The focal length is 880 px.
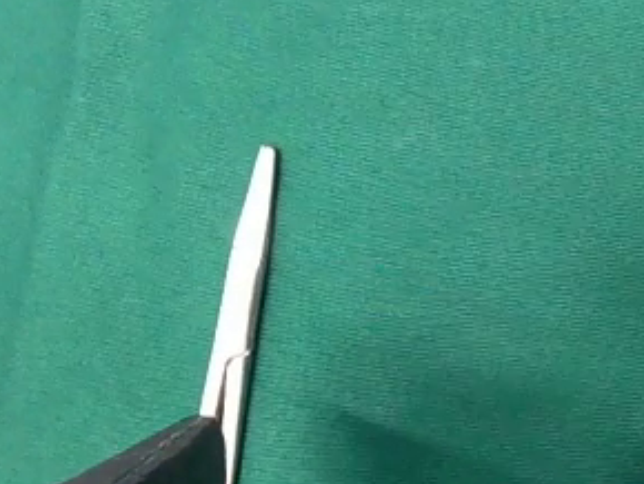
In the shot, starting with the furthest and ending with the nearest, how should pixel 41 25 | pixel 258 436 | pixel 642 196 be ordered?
pixel 41 25 > pixel 258 436 > pixel 642 196

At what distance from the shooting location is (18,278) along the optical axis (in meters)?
0.214

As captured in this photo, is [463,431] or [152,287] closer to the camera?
[463,431]

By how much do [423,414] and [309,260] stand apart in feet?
0.125

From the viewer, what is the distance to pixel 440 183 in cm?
16.4

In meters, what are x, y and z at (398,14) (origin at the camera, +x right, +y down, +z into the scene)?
(0.015, -0.043, 0.169)

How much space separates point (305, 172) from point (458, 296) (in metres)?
0.041

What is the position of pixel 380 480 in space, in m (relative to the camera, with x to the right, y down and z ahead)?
(0.011, 0.047, 0.168)

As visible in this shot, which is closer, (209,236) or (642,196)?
(642,196)

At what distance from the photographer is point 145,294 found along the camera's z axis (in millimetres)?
196

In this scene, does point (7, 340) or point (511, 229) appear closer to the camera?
point (511, 229)

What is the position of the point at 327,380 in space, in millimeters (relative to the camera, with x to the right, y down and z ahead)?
(1, 28, 174)

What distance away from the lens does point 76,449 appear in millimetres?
205

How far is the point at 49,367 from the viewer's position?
0.685ft

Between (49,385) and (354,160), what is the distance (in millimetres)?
90

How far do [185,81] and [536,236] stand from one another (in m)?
0.083

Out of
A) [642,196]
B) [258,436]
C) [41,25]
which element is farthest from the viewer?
[41,25]

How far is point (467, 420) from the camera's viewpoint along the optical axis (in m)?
0.160

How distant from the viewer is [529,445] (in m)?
0.154

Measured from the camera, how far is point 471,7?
0.162m

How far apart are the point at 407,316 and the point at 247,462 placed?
1.88 inches

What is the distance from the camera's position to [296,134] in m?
0.179
